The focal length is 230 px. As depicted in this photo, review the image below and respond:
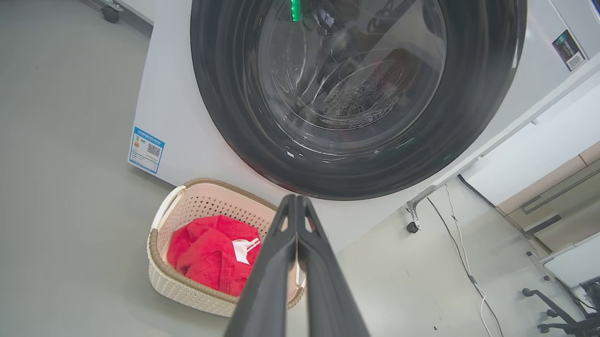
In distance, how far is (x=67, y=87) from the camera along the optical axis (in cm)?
56.7

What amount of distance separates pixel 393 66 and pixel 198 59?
0.311 metres

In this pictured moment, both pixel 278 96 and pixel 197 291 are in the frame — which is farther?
pixel 278 96

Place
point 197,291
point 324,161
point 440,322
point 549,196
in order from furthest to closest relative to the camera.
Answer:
point 549,196 > point 440,322 > point 324,161 > point 197,291

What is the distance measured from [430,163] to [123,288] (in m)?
0.561

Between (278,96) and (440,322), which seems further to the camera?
(440,322)

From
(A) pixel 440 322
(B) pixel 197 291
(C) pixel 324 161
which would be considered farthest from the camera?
(A) pixel 440 322

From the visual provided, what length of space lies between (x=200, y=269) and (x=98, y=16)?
41.80 inches

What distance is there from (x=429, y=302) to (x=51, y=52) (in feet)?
4.871

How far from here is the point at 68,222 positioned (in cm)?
39.5

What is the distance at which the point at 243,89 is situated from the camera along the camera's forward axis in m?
0.375

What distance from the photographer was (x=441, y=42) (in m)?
0.333

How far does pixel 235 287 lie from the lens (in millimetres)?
385

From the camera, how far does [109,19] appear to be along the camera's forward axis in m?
0.834

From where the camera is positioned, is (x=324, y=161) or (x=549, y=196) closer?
(x=324, y=161)

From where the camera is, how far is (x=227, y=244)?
0.430m

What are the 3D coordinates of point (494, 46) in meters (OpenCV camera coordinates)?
(0.260, -0.159, 0.295)

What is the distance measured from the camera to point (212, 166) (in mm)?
496

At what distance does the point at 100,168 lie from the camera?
0.490 m

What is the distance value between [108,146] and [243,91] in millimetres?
399

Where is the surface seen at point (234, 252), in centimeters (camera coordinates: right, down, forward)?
(-12.5, 16.8, 44.4)

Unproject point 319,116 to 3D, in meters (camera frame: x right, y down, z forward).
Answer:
(0.039, -0.094, 0.445)

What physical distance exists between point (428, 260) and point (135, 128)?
1.255 metres
